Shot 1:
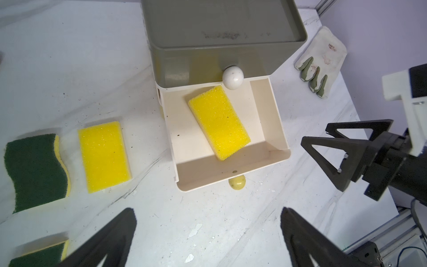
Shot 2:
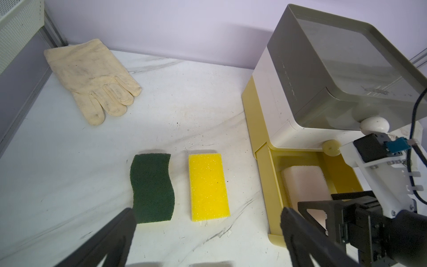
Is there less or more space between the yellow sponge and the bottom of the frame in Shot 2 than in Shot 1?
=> Less.
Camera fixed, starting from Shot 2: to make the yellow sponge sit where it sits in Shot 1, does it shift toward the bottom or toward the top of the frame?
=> Toward the top.
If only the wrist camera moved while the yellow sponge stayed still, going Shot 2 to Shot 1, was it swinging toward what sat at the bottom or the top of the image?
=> The bottom.
